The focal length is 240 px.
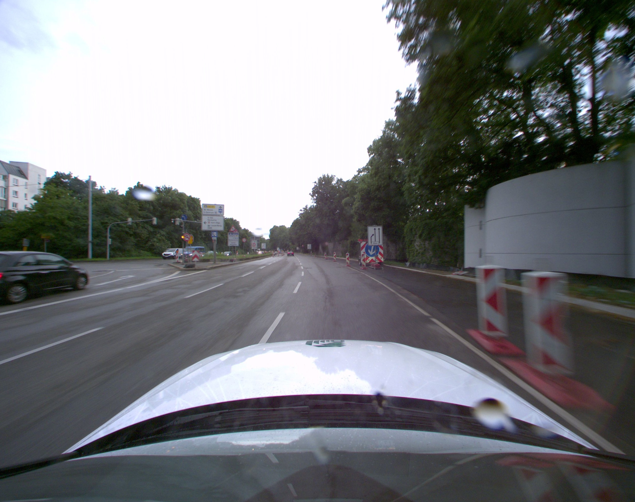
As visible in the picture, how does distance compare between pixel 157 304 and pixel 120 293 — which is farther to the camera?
pixel 120 293

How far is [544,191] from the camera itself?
346 inches

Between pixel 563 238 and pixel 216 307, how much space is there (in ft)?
38.2

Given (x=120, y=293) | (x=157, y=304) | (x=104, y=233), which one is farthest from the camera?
(x=104, y=233)

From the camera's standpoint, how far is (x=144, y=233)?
46412mm

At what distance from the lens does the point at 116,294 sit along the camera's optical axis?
25.8ft

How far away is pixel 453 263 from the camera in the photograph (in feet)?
64.7

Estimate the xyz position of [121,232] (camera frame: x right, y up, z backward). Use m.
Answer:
(-32.46, 2.69, -38.40)

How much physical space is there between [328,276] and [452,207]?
16.5 metres

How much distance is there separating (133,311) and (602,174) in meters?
14.6

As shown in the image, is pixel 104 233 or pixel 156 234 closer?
pixel 104 233

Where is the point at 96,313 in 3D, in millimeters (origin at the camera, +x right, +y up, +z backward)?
(-5440, -1511, -5730)

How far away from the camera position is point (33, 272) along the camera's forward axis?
7103mm

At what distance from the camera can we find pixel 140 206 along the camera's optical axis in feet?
158

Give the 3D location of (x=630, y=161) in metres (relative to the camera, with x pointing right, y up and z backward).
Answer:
(9.38, 2.63, -7.21)

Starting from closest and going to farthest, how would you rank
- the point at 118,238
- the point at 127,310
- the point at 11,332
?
the point at 11,332 < the point at 127,310 < the point at 118,238

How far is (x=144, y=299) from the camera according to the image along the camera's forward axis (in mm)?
7116

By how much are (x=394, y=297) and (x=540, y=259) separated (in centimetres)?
624

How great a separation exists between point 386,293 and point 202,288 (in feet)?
23.3

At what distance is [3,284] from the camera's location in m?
6.32

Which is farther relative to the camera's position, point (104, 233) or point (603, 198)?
point (104, 233)

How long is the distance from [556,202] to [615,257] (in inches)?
94.1

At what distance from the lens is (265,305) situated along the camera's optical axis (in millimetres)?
6657
